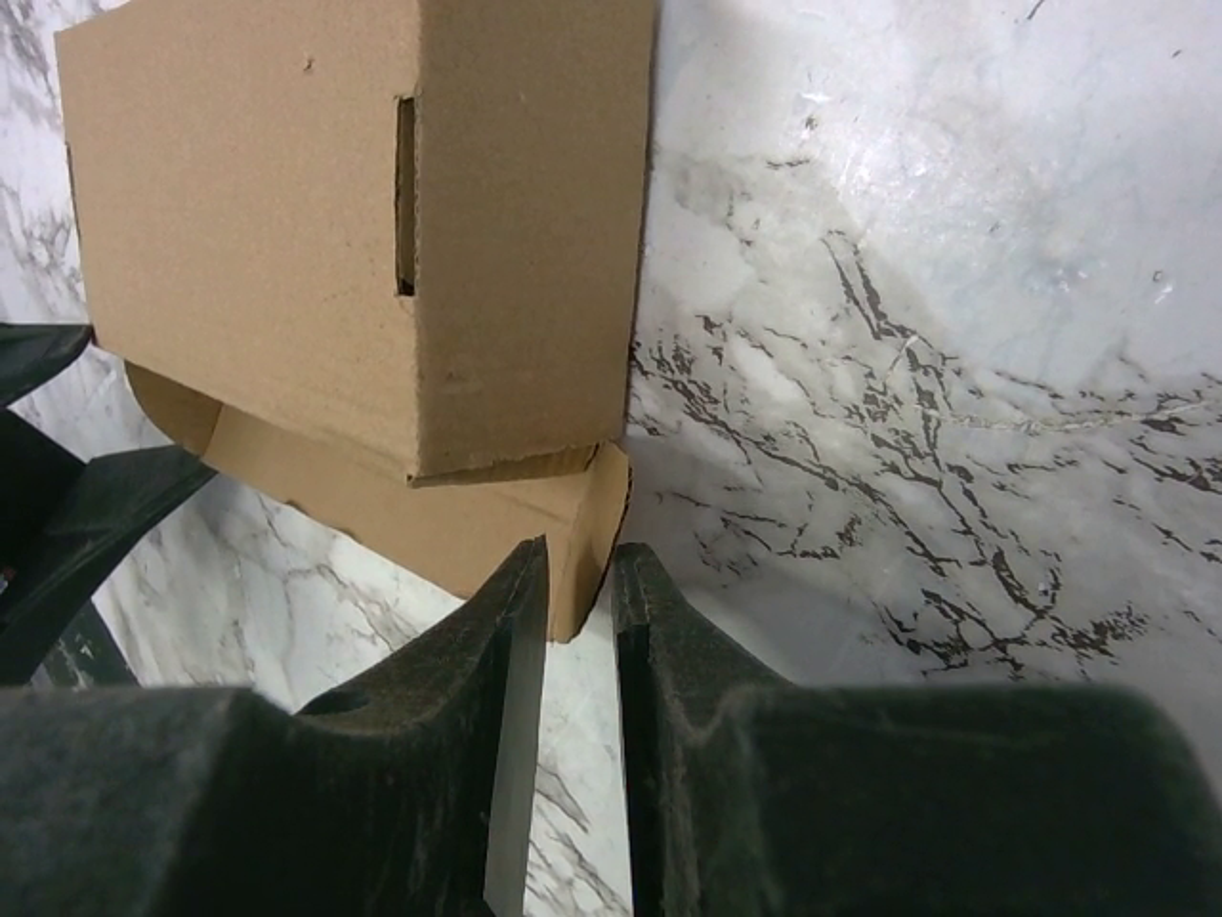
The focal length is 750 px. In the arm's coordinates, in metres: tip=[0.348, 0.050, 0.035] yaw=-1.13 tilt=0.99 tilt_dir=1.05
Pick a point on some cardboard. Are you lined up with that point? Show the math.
Cardboard: pixel (358, 214)
Where the gripper would land if it went straight down: (650, 534)
Offset right in the image ~ -0.019 m
Offset up in the image ~ 0.063 m
Image right, in the arm's axes = (cos(yaw), sin(yaw)) = (cos(-1.13), sin(-1.13)) = (0.427, -0.904)
Image up, in the arm's axes = (-sin(yaw), cos(yaw)) = (0.904, 0.427)
Move = offset right * image right + offset up * image up = -0.019 * (0.427, -0.904) + 0.063 * (0.904, 0.427) = (0.049, 0.044) m
Target = tip + move = (0.348, 0.050) + (0.049, 0.044) = (0.397, 0.094) m
Distance to move = sqrt(0.049**2 + 0.044**2) = 0.066 m
Lined up (within 0.02 m)? 0.066 >= 0.02, so no
